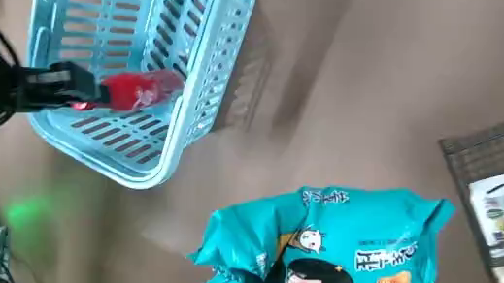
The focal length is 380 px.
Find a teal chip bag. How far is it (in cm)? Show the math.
Position in the image: (326, 250)
Endpoints: (189, 257), (437, 239)
Span in the image = √((437 − 189)² + (257 − 239)²) = 249 px
True span ≈ 10.0 cm
Depth = focal length × true span / span in the image = 380 × 10.0 / 249 = 15.3 cm
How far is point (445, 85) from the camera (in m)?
0.508
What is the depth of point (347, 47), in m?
0.533
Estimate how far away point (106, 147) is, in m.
0.513
